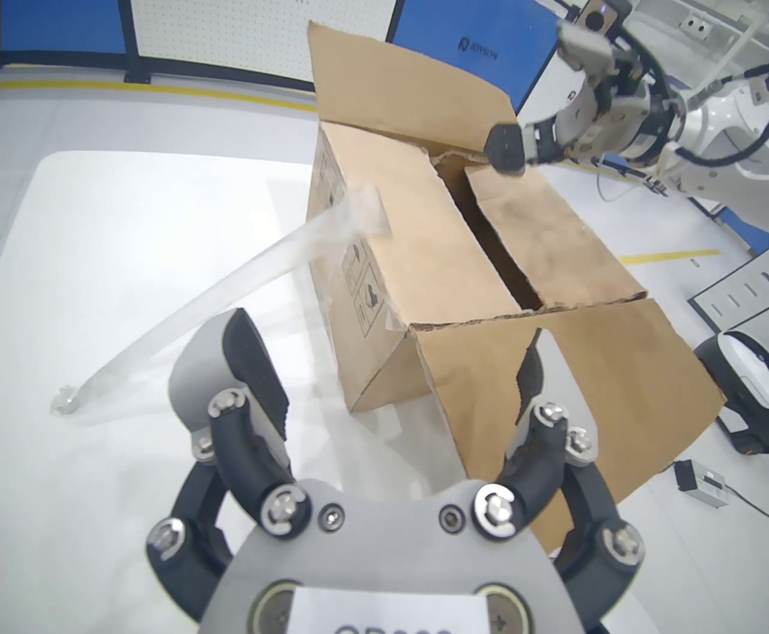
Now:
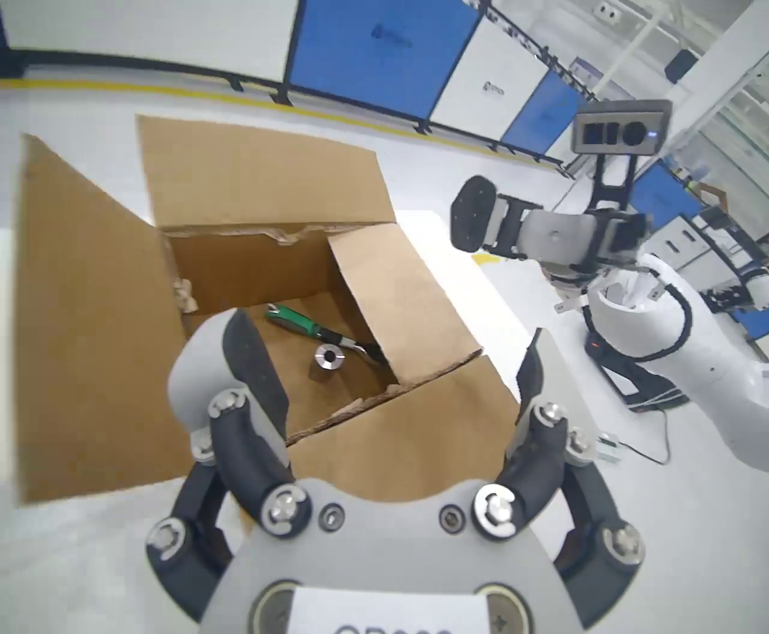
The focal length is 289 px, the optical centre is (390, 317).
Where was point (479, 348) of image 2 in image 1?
[643, 290]
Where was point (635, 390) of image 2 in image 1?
[745, 427]
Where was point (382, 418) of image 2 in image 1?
[562, 324]
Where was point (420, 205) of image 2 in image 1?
hidden
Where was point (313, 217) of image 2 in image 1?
[453, 141]
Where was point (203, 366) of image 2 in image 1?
on the gripper
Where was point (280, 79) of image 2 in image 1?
hidden
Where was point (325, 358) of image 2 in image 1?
hidden
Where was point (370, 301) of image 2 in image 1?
[510, 232]
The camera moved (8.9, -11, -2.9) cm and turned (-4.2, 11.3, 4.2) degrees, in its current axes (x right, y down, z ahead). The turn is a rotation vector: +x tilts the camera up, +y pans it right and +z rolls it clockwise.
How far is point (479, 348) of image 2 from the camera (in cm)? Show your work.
In image 1: (643, 290)
Lens distortion: too large to triangulate
Depth by eye ~ 37.0 cm
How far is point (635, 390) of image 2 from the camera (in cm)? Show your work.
In image 1: (745, 427)
Lens distortion: too large to triangulate
Depth by eye ~ 177.3 cm
